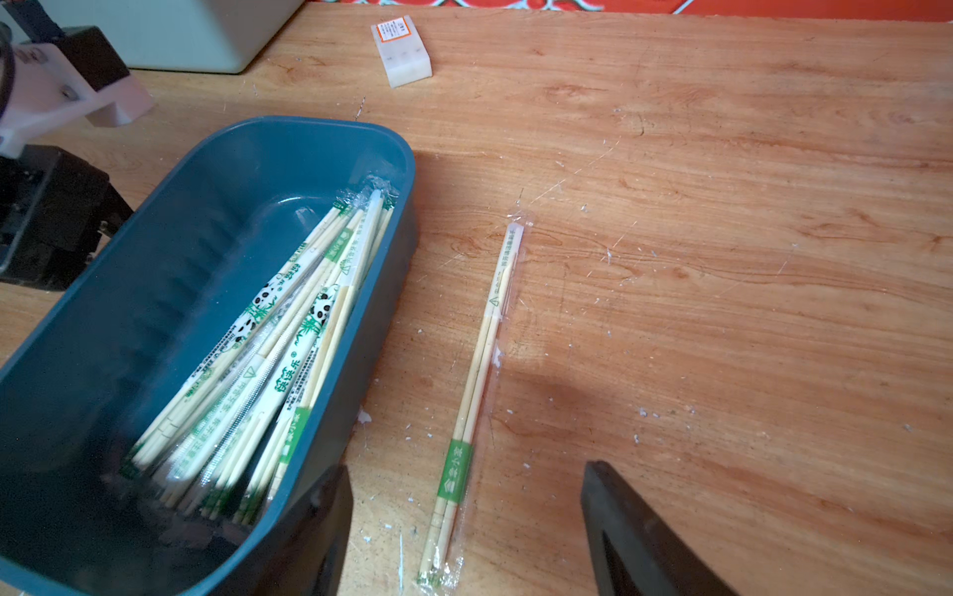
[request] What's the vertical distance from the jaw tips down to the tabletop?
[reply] 3.8 inches
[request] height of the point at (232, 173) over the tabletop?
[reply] 1.7 inches
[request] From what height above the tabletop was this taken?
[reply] 8.0 inches
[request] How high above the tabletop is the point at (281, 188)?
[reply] 0.7 inches
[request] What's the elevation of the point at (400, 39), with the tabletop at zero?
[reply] 0.7 inches
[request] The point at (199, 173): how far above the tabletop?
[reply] 2.2 inches
